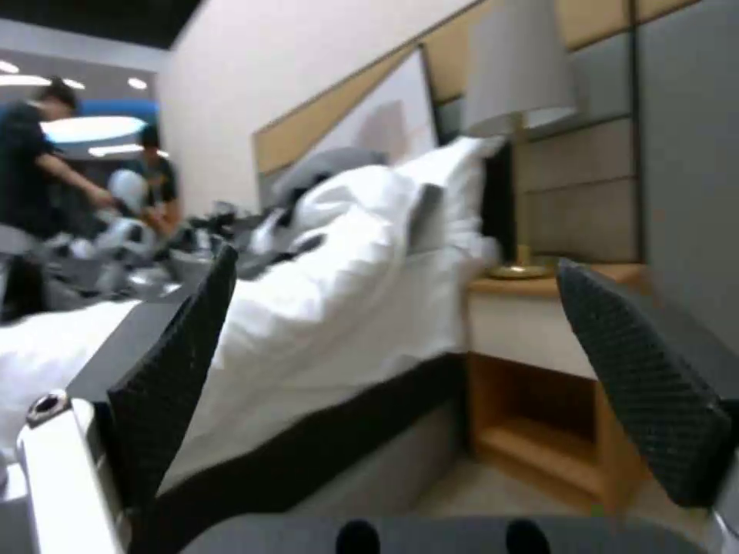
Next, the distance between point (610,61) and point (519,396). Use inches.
31.9 in.
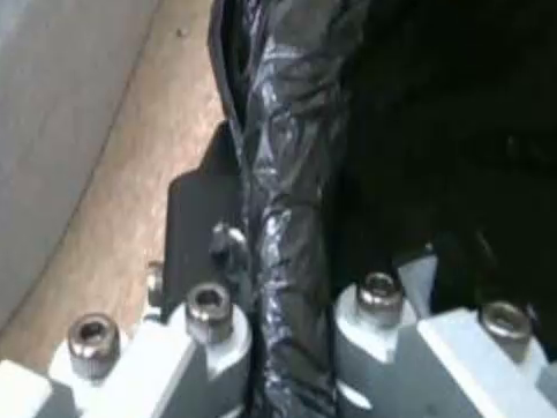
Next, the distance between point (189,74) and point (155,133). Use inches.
2.7 in.
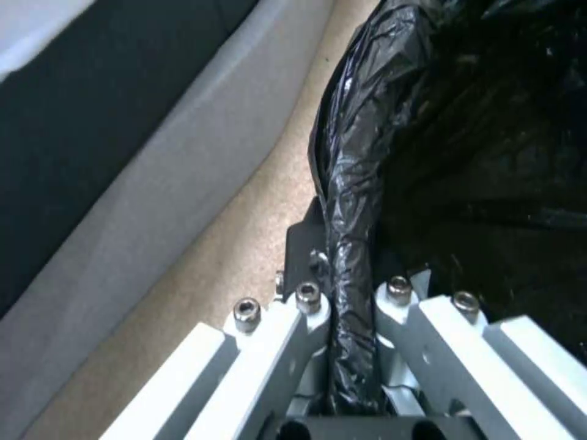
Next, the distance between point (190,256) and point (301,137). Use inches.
11.2 in.
